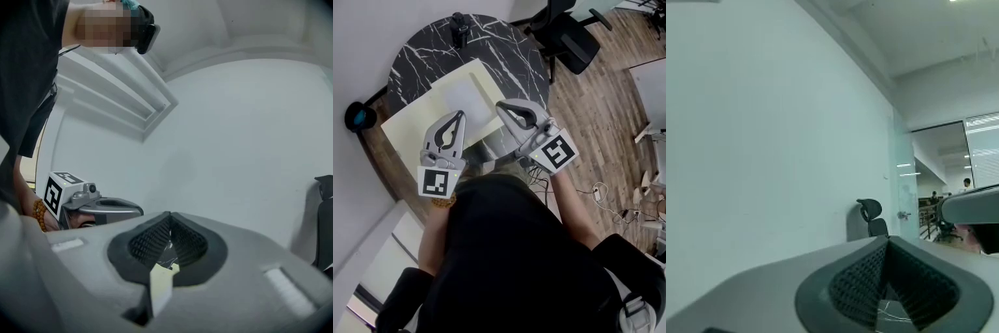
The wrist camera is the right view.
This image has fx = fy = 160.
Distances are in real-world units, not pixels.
Measure point (839, 141) to point (897, 229), straight line.
=> 1.22 m
Guess how far point (928, 101) is from the lens.
=> 2.18 m
Could you estimate how far point (830, 221) is from the camera?
=> 1.05 m
What's the straight distance from point (952, 65) over to point (830, 221)?
=> 2.90 m
Camera distance of point (952, 65)?
=> 1.89 m
Check whether point (897, 229) lies at a greater depth than point (941, 86).
=> no
